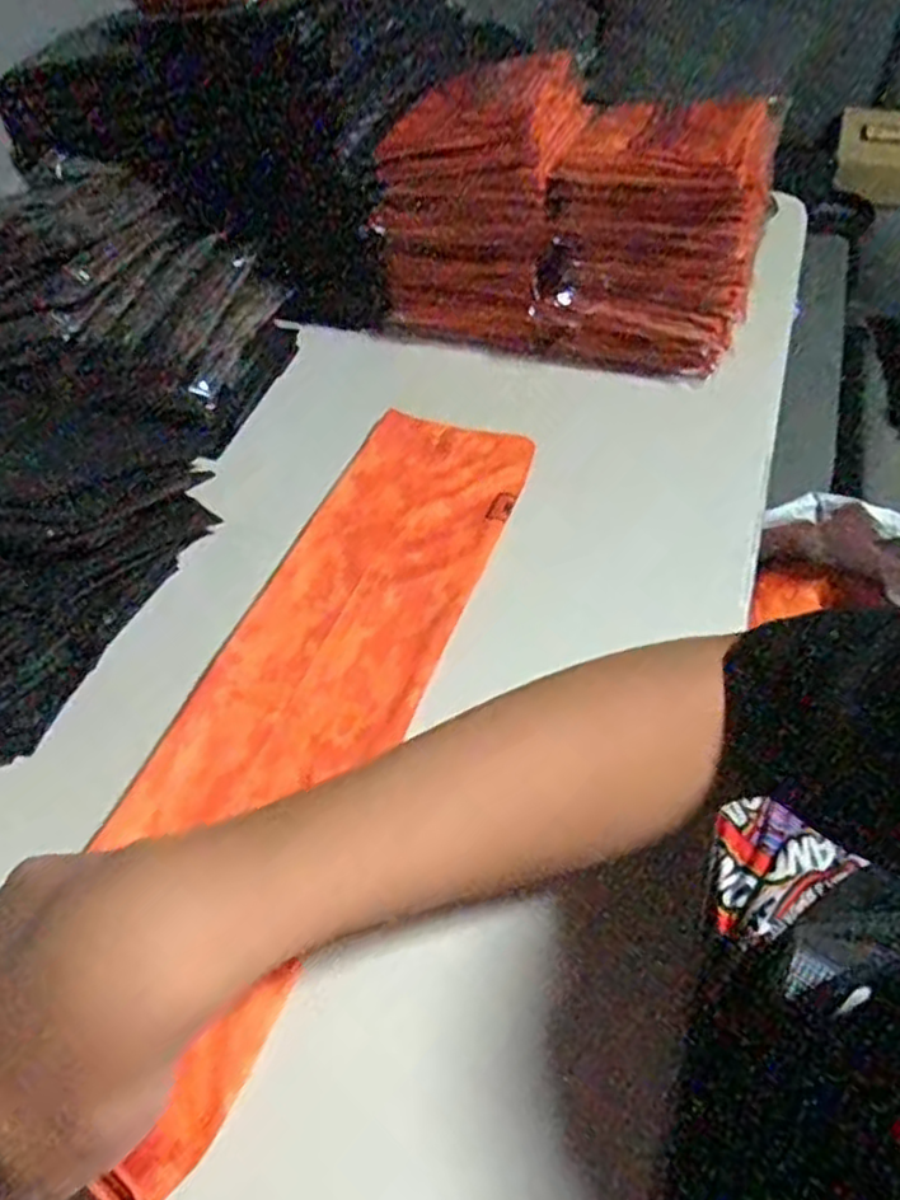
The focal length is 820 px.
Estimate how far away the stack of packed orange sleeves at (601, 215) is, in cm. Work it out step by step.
Endpoints: (374, 217), (766, 217)
Real size: about 29.7 cm
Apparent size = 766 - 374 = 392 px
Depth = focal length * real size / apparent size = 820 * 29.7 / 392 = 62.1 cm
